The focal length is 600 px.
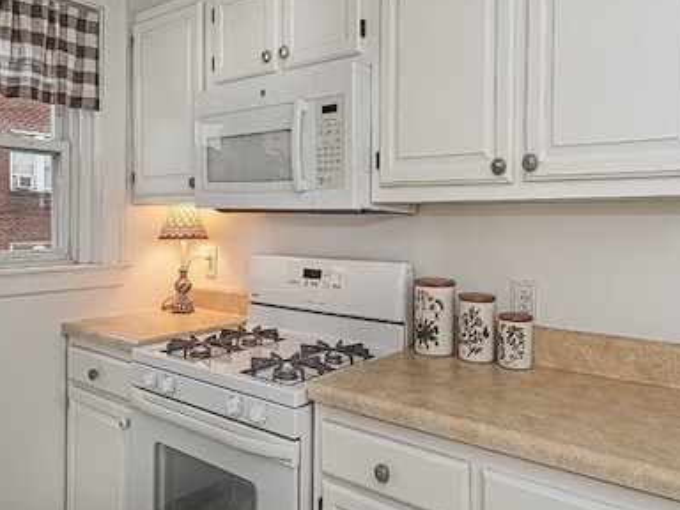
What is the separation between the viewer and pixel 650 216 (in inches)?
65.5

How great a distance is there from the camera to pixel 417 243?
2081 mm

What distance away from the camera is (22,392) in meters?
2.20

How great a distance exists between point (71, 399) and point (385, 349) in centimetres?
127

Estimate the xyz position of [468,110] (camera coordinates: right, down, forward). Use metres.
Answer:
(0.34, -0.39, 1.61)

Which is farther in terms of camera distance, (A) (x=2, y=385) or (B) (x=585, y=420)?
(A) (x=2, y=385)

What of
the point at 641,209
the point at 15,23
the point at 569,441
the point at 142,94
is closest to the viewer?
the point at 569,441

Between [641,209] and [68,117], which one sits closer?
[641,209]

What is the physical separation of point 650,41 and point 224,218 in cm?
183

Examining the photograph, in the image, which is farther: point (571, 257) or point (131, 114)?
point (131, 114)

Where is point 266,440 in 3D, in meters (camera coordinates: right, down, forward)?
(-0.20, 0.48, 1.59)

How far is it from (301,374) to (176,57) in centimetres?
140

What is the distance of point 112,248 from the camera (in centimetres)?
245

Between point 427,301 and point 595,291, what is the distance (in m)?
0.47

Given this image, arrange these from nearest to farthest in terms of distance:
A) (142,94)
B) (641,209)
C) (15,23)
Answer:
(641,209), (15,23), (142,94)

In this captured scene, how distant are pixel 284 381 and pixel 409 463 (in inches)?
15.3

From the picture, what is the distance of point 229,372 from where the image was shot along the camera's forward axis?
170 cm

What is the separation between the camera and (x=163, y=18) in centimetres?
233

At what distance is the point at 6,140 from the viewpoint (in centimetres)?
216

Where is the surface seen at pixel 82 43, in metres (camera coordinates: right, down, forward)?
(-1.04, -0.86, 2.30)

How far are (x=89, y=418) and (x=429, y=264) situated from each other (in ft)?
4.55

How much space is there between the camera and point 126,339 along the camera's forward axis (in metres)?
2.03

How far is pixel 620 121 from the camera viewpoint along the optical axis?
1.40 m
